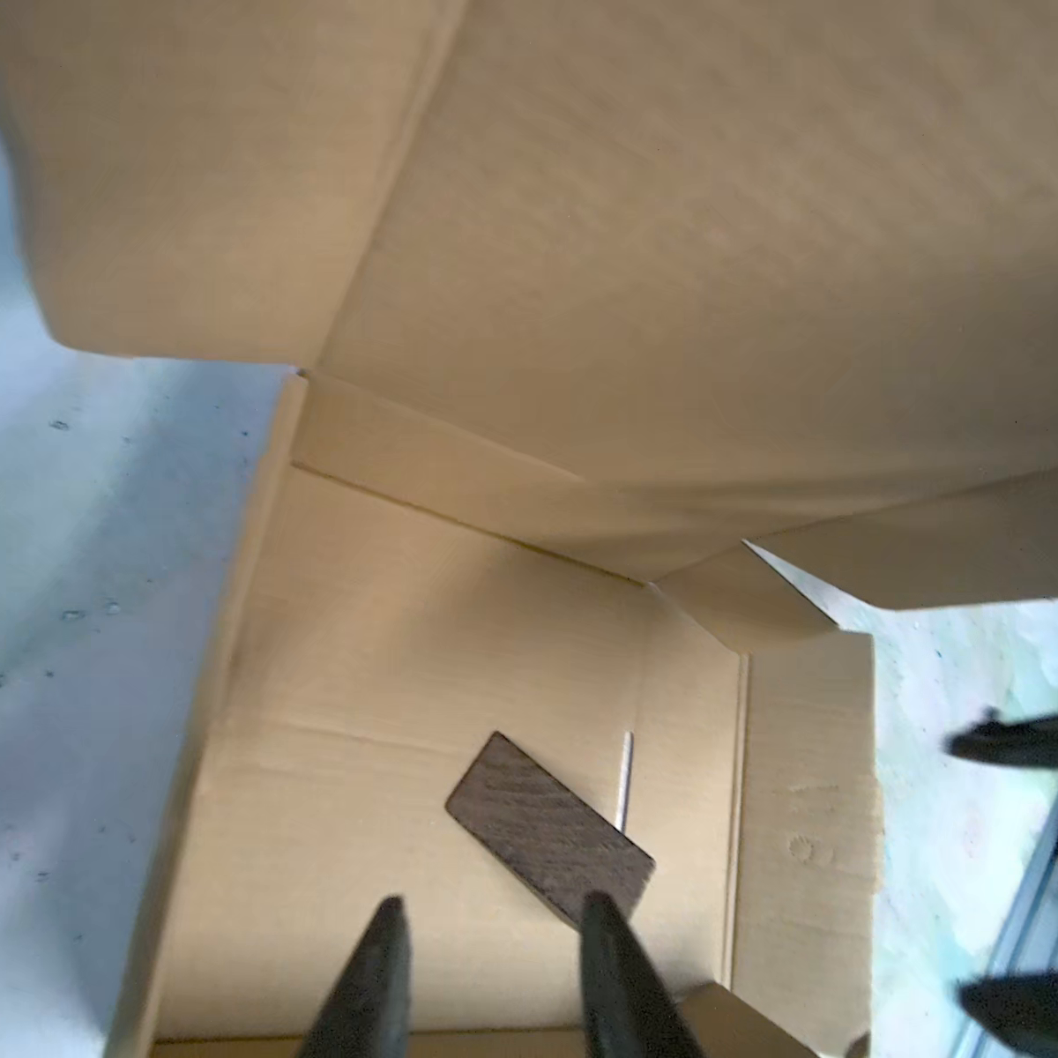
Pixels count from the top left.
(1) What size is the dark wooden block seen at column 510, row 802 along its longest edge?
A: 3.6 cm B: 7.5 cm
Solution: B
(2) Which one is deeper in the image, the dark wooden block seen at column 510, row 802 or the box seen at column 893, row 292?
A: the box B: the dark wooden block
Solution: B
